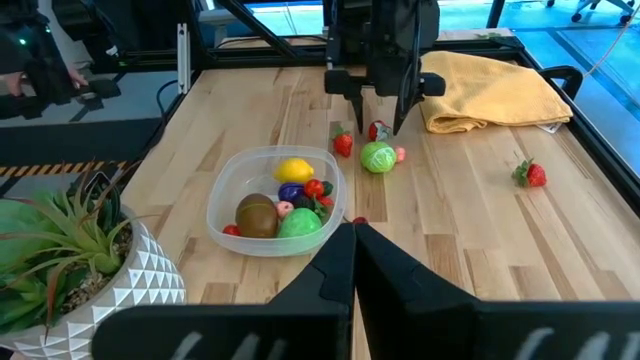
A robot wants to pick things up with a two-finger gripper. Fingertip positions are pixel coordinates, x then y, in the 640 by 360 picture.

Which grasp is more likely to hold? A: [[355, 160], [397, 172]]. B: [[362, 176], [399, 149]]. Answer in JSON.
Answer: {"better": "A", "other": "blocked"}

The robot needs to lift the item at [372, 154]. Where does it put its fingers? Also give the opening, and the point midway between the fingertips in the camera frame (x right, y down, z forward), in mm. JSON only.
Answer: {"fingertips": [[356, 152], [399, 177]], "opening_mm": 83, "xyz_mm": [76, -25, 489]}

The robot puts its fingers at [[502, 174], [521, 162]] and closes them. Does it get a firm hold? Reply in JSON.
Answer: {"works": false, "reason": "slips"}

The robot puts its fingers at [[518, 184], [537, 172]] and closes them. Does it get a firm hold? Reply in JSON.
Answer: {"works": true}

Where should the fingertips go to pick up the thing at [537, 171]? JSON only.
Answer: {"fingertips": [[512, 163], [548, 192]]}

